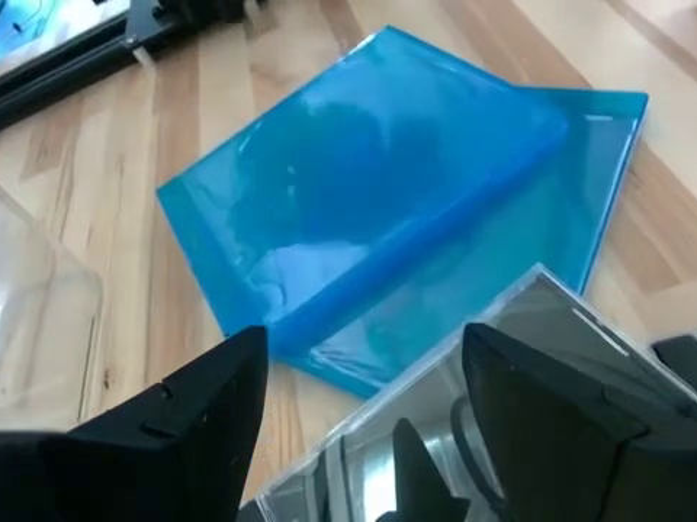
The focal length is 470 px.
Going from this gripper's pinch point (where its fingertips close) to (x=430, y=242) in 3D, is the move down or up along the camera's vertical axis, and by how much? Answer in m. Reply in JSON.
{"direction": "up", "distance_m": 0.028}

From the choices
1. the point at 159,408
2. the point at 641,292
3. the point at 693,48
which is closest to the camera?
the point at 159,408

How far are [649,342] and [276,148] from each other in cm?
19.8

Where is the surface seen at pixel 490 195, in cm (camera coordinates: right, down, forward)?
(6.4, -3.0, 21.7)

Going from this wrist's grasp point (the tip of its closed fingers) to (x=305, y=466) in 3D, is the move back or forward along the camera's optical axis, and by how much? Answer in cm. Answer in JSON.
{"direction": "forward", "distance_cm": 6.3}

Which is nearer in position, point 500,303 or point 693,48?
point 500,303

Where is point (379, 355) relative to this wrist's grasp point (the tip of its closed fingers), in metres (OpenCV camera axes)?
(0.008, 0.019, 0.083)

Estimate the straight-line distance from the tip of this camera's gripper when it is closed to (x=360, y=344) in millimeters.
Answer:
90

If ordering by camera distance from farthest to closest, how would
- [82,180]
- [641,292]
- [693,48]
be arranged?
[82,180], [693,48], [641,292]

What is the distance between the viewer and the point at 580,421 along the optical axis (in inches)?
2.58

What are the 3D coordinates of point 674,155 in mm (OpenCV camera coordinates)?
(144, -47, 214)

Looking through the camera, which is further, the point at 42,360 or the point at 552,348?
the point at 42,360

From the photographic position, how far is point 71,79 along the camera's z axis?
1.444 feet

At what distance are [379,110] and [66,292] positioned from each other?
8.77 inches

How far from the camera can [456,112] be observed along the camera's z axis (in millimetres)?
240

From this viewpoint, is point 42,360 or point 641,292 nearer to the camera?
point 641,292

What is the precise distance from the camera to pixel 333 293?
210mm

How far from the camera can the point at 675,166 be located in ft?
0.69

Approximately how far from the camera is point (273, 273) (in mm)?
222

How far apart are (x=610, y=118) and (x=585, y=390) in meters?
0.19

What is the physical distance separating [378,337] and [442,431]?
0.156 ft

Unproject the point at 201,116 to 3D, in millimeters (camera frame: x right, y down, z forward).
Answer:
(-113, -110, 354)

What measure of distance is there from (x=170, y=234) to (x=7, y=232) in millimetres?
95

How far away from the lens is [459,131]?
234 millimetres

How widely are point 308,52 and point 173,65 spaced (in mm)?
140

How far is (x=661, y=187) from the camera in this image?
0.21 meters

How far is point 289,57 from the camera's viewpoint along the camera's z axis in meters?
0.36
